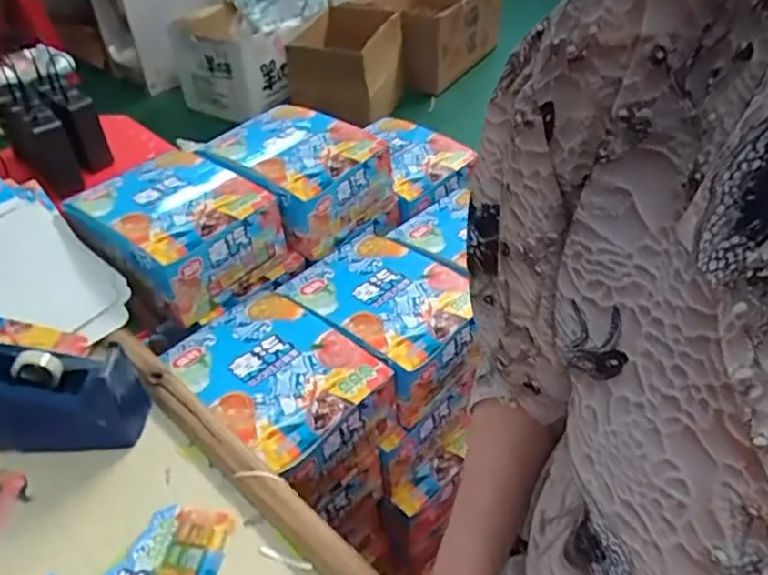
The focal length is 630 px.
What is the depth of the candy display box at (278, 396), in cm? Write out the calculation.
Opposite edges: (228, 313), (376, 456)
True size: about 21.0 cm
Size in pixels = sqrt((376 - 228)^2 + (456 - 313)^2) = 206 px
Distance from the camera = focal length * true size / size in pixels = 630 * 21.0 / 206 = 64.2 cm
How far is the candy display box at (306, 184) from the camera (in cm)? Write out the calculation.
Opposite edges: (196, 150), (397, 214)
True size: about 26.8 cm
Size in pixels = sqrt((397 - 196)^2 + (214 - 150)^2) = 211 px
Distance from the camera = focal length * true size / size in pixels = 630 * 26.8 / 211 = 80.0 cm
